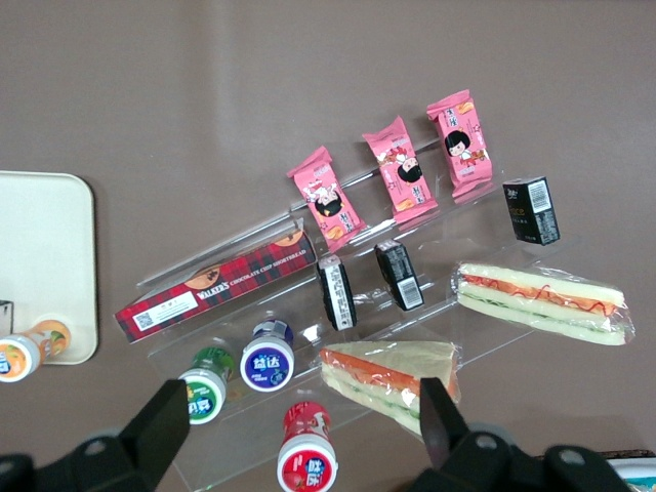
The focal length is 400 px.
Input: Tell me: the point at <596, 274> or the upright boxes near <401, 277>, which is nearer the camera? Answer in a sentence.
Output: Weighing the point at <596, 274> against the upright boxes near <401, 277> for camera distance, the nearer is the upright boxes near <401, 277>.
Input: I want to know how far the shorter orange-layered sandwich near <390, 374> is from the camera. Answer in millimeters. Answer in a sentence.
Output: Along the camera's viewing axis, the shorter orange-layered sandwich near <390, 374> is 373 millimetres out.
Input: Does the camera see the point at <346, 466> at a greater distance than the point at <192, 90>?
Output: Yes.
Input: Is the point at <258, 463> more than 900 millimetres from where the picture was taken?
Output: No.
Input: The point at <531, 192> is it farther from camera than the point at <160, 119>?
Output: No.
